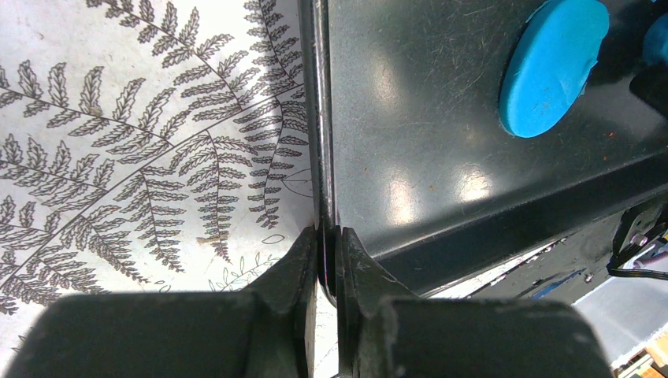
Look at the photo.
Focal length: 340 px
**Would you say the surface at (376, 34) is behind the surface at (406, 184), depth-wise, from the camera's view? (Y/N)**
N

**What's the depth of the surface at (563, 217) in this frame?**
Roughly 207 mm

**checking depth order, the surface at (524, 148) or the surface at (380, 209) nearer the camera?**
The surface at (380, 209)

